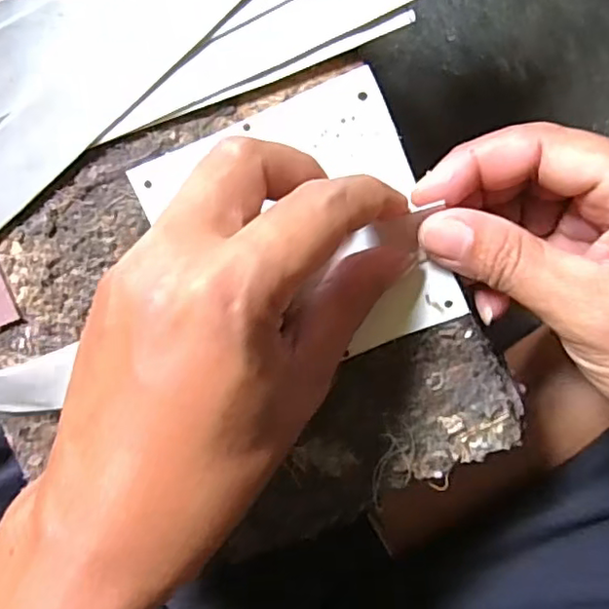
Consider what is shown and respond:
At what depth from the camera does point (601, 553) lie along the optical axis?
0.315 metres

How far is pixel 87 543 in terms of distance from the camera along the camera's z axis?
0.174m

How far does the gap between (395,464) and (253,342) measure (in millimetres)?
116

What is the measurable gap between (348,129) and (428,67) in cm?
19.8

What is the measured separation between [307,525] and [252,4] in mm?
205

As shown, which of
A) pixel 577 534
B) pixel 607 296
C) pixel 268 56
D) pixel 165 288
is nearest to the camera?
pixel 165 288

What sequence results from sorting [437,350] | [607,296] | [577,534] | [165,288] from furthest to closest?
[577,534]
[437,350]
[607,296]
[165,288]

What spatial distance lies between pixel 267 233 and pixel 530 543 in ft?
0.811

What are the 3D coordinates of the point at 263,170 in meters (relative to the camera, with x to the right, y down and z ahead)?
(-0.013, -0.043, 0.187)

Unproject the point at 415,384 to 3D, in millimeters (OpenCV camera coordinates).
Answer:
(43, 30, 246)

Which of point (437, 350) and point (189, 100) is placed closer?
point (189, 100)

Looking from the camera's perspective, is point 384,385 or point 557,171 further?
point 384,385

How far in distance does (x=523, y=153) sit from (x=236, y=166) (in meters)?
0.099

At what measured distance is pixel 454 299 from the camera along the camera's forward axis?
237 mm

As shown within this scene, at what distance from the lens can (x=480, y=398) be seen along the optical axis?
246mm

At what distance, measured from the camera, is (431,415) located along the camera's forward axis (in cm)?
24.8

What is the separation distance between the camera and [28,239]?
23.5cm

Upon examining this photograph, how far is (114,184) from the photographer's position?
22.9 centimetres

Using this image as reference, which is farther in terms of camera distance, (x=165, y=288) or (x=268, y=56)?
(x=268, y=56)

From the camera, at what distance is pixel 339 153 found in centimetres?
22.6

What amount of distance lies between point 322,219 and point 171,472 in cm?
8.1

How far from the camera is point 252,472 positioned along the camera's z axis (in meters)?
0.178

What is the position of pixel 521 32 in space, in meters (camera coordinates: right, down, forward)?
(0.141, -0.177, 0.378)
